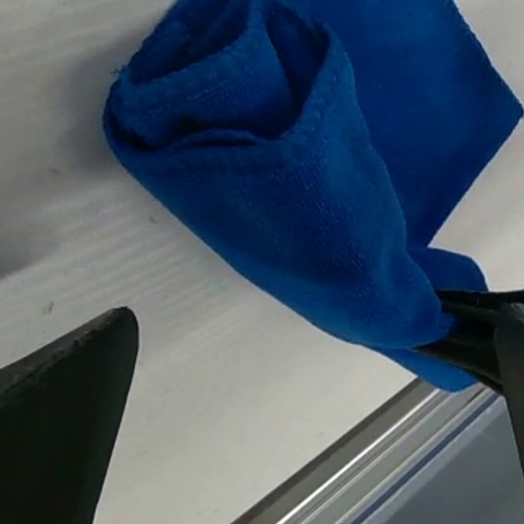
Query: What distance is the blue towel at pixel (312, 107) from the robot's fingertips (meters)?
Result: 0.047
